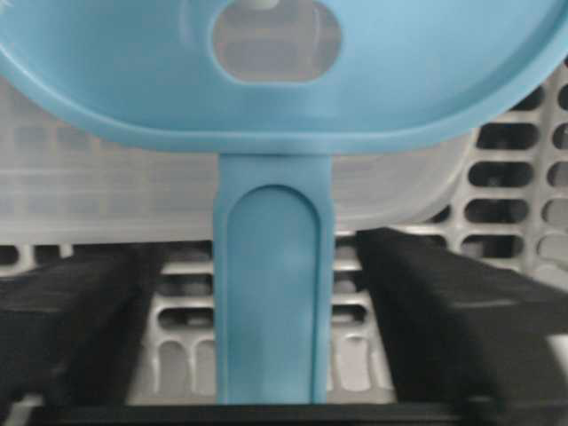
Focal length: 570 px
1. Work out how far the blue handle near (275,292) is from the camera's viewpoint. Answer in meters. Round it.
The camera is 0.12 m from the blue handle near (275,292).
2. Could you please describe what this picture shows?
A light blue plastic object with a rounded opening and a narrow stem sits between dark gripper fingers, with a translucent container and a white slotted plastic surface behind it.
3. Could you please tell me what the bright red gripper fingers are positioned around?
The fingers are black, not red; they're on either side of a blue stem.
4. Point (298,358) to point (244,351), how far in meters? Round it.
Around 0.01 m.
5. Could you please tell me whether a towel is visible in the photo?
No, there is no towel in view.
